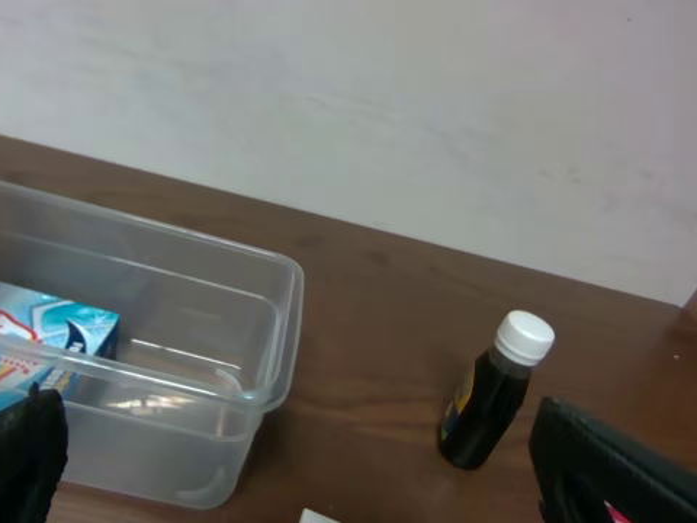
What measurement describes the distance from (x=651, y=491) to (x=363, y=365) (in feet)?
1.093

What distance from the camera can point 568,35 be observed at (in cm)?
53.3

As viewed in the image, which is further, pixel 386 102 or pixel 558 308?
pixel 558 308

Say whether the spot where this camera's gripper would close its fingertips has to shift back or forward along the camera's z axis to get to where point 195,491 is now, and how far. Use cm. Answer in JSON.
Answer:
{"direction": "forward", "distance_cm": 14.1}

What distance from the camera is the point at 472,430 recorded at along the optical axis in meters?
0.316

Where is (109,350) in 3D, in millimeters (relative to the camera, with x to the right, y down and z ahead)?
(-160, 60, 299)

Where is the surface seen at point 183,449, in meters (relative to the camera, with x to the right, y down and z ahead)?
(-0.077, 0.088, 0.213)

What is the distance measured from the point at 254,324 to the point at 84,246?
12.3 cm

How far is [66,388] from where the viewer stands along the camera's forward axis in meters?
0.188

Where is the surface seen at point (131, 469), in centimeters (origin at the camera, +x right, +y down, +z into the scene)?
(-10.8, 10.4, 22.3)

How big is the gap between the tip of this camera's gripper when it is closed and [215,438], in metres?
0.128

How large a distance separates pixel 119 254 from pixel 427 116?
1.307 ft

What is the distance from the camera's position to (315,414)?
33.0cm

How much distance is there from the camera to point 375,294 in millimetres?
497

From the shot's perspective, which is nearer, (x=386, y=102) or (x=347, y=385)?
(x=347, y=385)

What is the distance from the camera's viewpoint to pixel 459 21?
1.697 feet

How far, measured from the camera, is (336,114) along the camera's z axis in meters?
0.555

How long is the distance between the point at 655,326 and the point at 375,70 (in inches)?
18.71

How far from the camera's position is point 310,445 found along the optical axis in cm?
30.7

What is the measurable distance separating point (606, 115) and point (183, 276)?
0.522 m

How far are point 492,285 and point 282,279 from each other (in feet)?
1.210

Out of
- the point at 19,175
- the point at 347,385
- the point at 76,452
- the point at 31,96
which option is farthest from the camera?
the point at 31,96

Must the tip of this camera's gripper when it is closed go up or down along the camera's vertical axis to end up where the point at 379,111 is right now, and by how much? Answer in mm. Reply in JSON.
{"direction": "up", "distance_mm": 210}

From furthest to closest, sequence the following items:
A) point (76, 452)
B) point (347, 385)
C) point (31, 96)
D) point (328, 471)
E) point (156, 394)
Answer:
1. point (31, 96)
2. point (347, 385)
3. point (328, 471)
4. point (76, 452)
5. point (156, 394)

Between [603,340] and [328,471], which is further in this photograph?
[603,340]

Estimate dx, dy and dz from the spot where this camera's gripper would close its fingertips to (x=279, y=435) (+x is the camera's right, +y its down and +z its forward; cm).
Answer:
(-3.5, 7.9, 21.2)

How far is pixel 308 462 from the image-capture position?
0.296m
